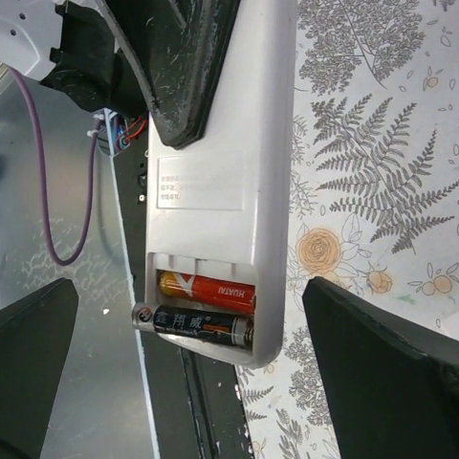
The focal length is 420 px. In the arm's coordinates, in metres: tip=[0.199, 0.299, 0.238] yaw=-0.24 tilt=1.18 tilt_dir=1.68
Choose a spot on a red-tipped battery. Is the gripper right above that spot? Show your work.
Red-tipped battery: pixel (229, 295)
Spot straight below the gripper: (190, 285)
Gap right in the image ≈ 0.022 m
Gap up in the image ≈ -0.004 m
Image right, in the arm's axes = (cos(yaw), sin(yaw)) = (cos(-0.24), sin(-0.24)) = (0.971, -0.238)
Image up, in the arm's axes = (-sin(yaw), cos(yaw)) = (0.238, 0.971)
Move = gap right × image right + gap up × image up = 0.022 × (0.971, -0.238) + (-0.004) × (0.238, 0.971) = (0.020, -0.009) m
Target = tip + move = (0.199, 0.299) + (0.020, -0.009) = (0.219, 0.290) m
Length of the move = √(0.020² + (-0.009)²) = 0.022 m
Lined up (within 0.02 m)? 0.022 ≥ 0.02, so no
